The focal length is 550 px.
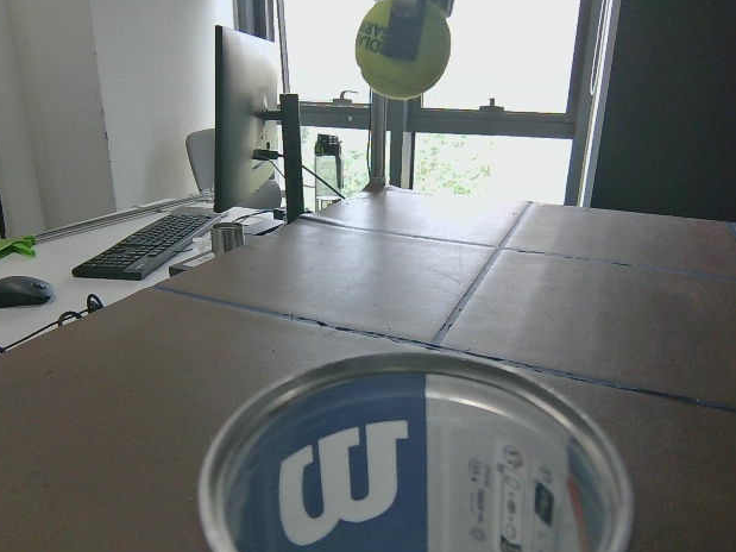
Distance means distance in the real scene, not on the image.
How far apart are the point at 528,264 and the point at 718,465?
1.553 ft

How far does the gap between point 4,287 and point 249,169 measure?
496mm

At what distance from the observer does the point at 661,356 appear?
0.59 meters

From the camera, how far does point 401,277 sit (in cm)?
80.4

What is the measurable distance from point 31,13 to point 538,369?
2.47m

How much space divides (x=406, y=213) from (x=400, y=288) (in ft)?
1.48

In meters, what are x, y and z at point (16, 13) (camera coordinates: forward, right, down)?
(2.190, -1.409, -1.050)

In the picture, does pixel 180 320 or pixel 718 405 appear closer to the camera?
pixel 718 405

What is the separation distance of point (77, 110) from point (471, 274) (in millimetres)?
2039

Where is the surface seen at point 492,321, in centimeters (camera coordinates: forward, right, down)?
(66.2, 14.9, 5.5)

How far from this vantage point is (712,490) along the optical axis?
1.303 ft

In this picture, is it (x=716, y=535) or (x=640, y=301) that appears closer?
(x=716, y=535)

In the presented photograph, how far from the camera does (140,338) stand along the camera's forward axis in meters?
0.61

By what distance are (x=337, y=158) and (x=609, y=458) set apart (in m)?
1.10

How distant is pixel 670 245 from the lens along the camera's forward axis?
98.1 centimetres

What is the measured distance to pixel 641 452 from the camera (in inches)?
17.17

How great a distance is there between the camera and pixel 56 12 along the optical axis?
2.13 m

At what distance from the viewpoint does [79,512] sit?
366 millimetres

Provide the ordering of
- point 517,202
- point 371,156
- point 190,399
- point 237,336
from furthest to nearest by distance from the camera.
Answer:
point 371,156 → point 517,202 → point 237,336 → point 190,399

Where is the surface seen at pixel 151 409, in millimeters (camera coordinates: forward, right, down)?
(480, -188, 116)

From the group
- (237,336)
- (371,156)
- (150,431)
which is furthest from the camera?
(371,156)

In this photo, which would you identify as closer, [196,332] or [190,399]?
[190,399]

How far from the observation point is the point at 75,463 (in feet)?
1.35
